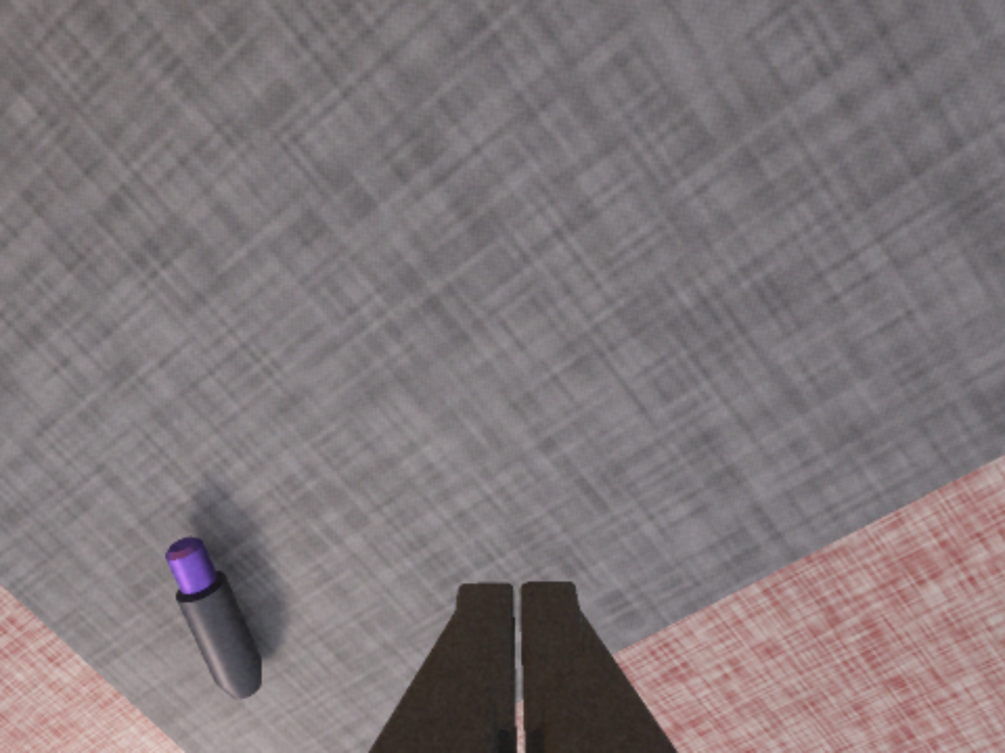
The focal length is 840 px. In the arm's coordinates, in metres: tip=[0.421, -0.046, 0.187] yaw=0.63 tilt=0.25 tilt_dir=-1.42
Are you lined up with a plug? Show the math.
Plug: pixel (214, 620)
Spot straight below the gripper: (557, 364)
Gap right in the image ≈ -0.092 m
Gap up in the image ≈ -0.072 m
Image right, in the arm's axes = (cos(yaw), sin(yaw)) = (cos(0.63), sin(0.63)) = (0.808, 0.589)
Image up, in the arm's axes = (-sin(yaw), cos(yaw)) = (-0.589, 0.808)
Move = gap right × image right + gap up × image up = -0.092 × (0.808, 0.589) + (-0.072) × (-0.589, 0.808) = (-0.032, -0.112) m
Goal = tip + move = (0.421, -0.046) + (-0.032, -0.112) = (0.389, -0.158) m
Distance to move = √((-0.032)² + (-0.112)²) = 0.116 m
Lined up (within 0.02 m)? 0.116 ≥ 0.02, so no
